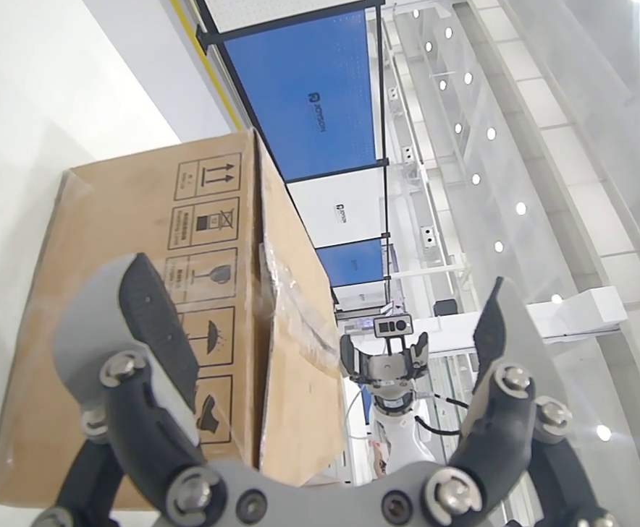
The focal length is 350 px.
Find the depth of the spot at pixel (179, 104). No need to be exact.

72in.

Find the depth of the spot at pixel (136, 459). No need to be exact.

3in.

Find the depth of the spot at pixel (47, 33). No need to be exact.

11in.

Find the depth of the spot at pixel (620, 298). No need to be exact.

159in.

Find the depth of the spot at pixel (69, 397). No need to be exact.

8in.

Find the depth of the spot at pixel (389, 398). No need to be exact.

21in.

